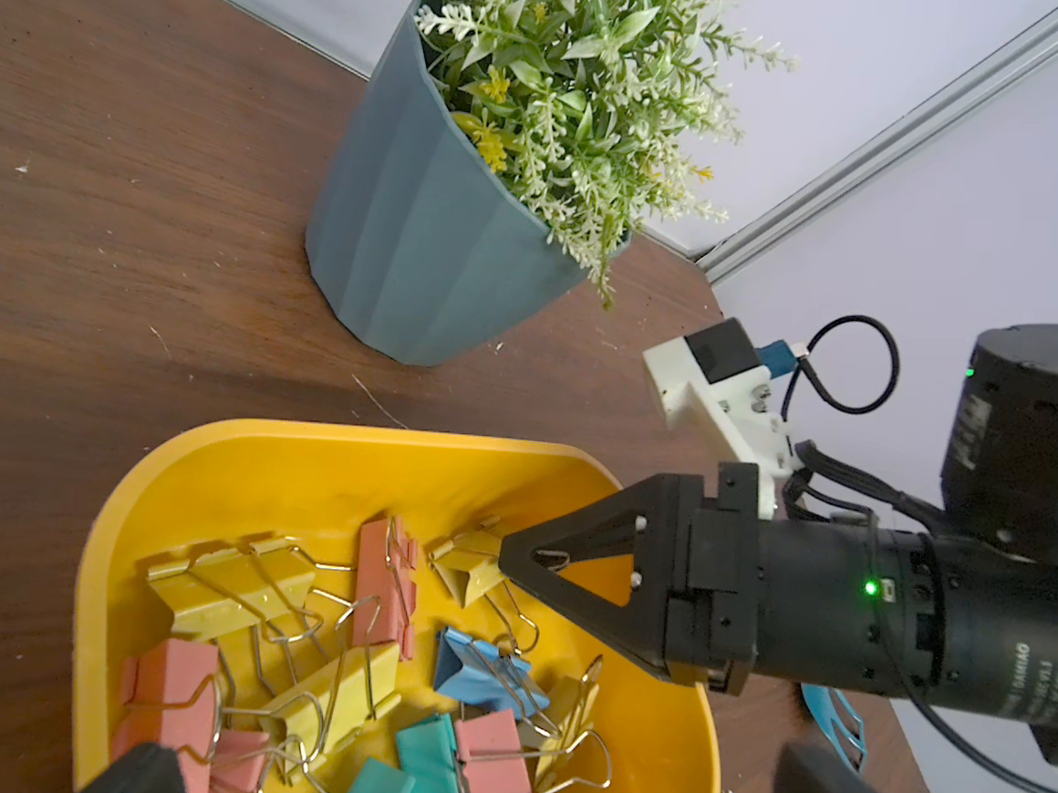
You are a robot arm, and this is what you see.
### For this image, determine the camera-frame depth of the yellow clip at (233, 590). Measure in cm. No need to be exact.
21 centimeters

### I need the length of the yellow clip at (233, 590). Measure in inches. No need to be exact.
2 inches

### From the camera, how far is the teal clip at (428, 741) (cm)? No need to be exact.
24 centimeters

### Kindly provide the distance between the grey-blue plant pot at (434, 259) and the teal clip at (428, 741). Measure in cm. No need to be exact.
18 centimeters

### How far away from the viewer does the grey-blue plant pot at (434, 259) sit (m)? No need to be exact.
0.26 meters

